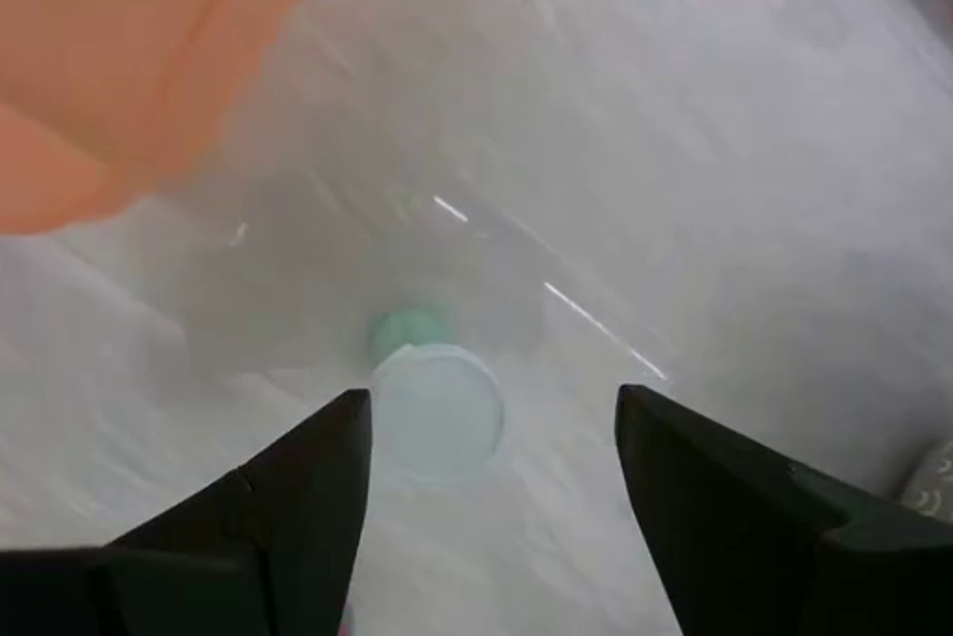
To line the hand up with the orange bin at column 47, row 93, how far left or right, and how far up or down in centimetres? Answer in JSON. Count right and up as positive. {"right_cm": -11.5, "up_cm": 5.5}
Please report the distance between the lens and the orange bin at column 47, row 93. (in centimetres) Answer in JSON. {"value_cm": 15.4}
